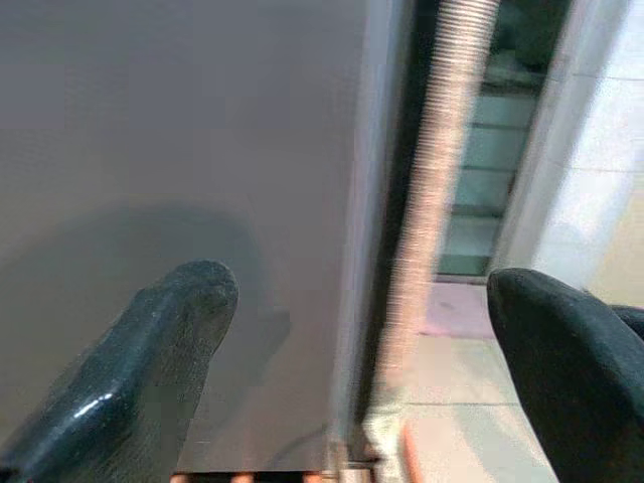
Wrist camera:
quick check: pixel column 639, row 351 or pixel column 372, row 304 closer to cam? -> pixel column 639, row 351
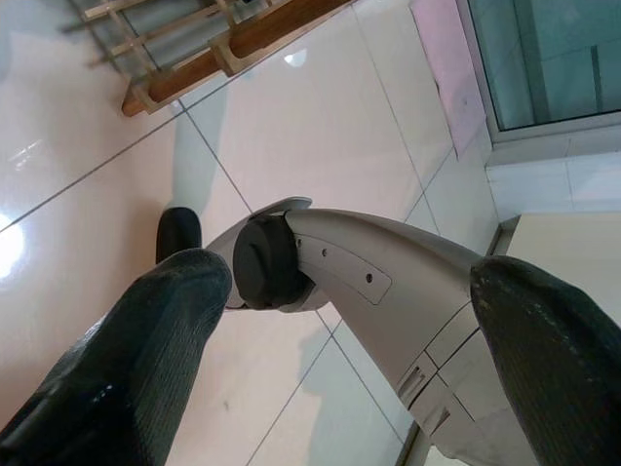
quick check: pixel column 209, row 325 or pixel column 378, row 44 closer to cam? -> pixel column 209, row 325
